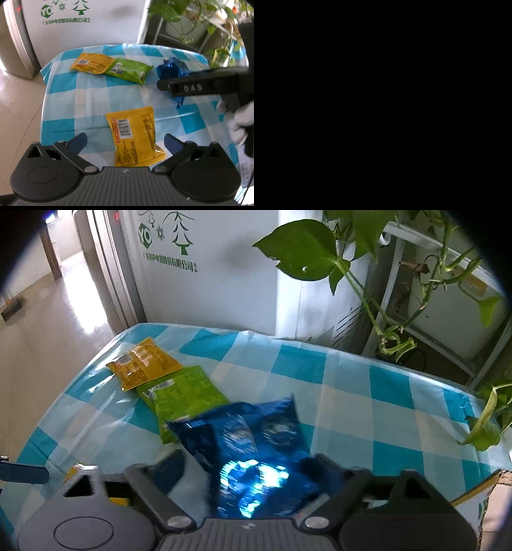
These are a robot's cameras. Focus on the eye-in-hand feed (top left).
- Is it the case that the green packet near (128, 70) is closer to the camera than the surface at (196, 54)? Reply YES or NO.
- YES.
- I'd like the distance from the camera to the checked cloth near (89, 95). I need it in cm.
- 19.0 centimetres.
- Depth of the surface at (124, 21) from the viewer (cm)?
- 25.9 centimetres.
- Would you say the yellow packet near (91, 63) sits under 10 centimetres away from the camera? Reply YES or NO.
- NO.
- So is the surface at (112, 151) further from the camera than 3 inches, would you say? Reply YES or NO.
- YES.
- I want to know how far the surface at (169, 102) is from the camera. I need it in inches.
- 8.0 inches.
